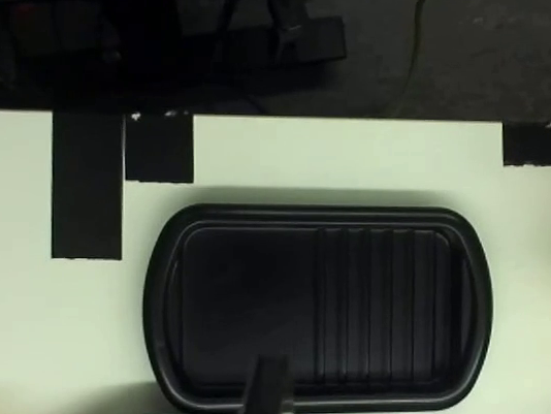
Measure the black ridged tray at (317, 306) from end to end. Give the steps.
Actual size ~ 25.9 cm
Edges: (142, 309), (492, 309)
Apparent size = 492 - 142 = 350 px
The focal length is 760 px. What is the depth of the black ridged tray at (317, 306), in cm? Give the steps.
Depth = focal length * actual size / apparent size = 760 * 25.9 / 350 = 56.2 cm
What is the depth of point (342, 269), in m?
0.572
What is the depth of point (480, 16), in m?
1.364
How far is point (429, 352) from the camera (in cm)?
58.6
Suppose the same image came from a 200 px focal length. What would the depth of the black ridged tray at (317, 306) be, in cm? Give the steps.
Depth = focal length * actual size / apparent size = 200 * 25.9 / 350 = 14.8 cm
